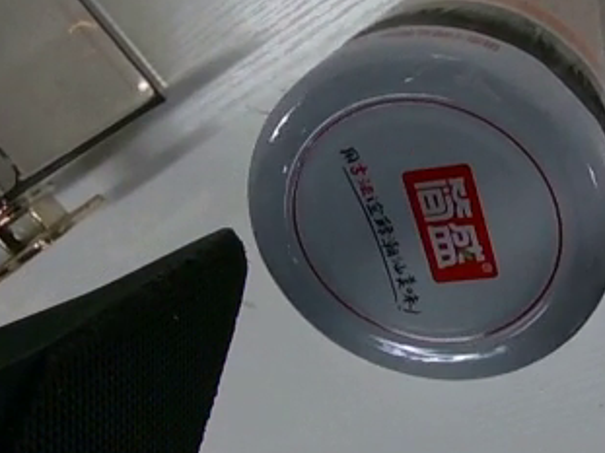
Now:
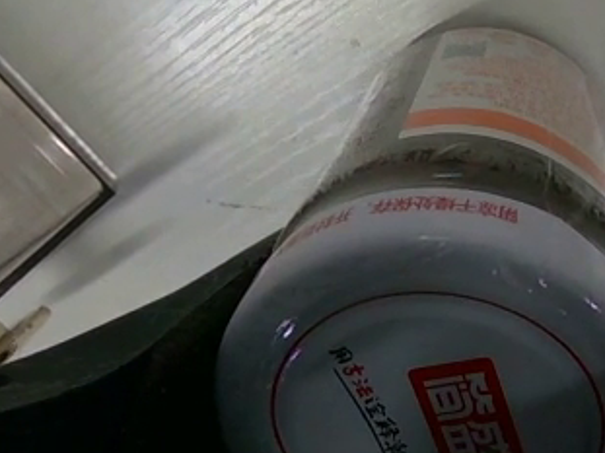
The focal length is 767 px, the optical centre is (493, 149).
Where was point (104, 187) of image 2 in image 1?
[155, 93]
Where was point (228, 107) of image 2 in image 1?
[267, 19]
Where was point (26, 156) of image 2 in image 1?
[91, 62]
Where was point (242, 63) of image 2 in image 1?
out of view
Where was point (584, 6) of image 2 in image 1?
out of view
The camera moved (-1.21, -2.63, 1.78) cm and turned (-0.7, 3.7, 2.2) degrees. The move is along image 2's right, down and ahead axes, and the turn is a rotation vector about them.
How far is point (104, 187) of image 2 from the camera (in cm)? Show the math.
In image 1: (155, 93)
Lens distortion: small
With the camera's turn undone = (155, 93) rotated by (0.7, -3.7, -2.2) degrees = (92, 96)
Shift in y = 96 - 187 = -91 px
Pixels from centre = 96 - 149 = -53 px
Depth = (focal length * move down - pixels from centre * move ahead) / shift = (767 * (-2.63) - (-53) * 1.78) / (-91) = (-2017.21 - (-94.34)) / (-91) = -1922.87 / (-91) = 21.1 cm
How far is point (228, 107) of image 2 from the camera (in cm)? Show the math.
In image 1: (267, 19)
Lens distortion: small
With the camera's turn undone = (267, 19) rotated by (0.7, -3.7, -2.2) degrees = (206, 16)
Shift in y = 16 - 107 = -91 px
Pixels from centre = 16 - 149 = -133 px
Depth = (focal length * move down - pixels from centre * move ahead) / shift = (767 * (-2.63) - (-133) * 1.78) / (-91) = (-2017.21 - (-236.74)) / (-91) = -1780.47 / (-91) = 19.6 cm
